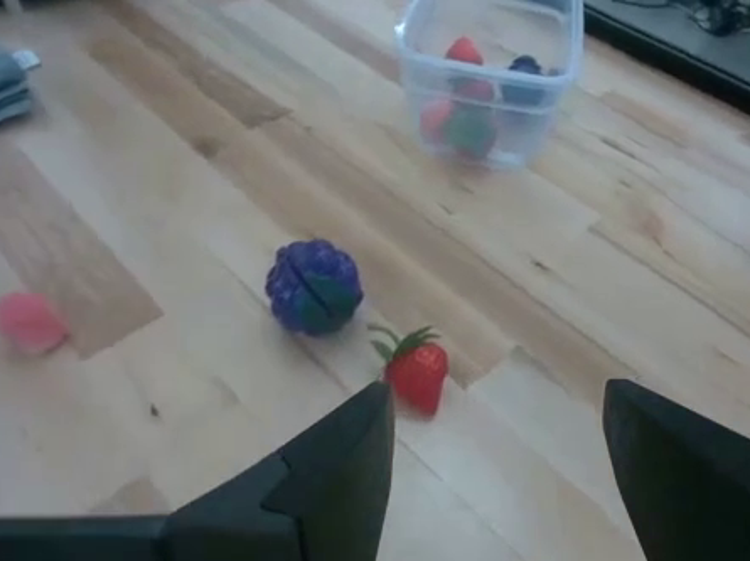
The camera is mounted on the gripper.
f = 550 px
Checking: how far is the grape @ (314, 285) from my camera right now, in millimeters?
The depth is 271 mm.

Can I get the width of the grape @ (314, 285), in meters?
It measures about 0.05 m.

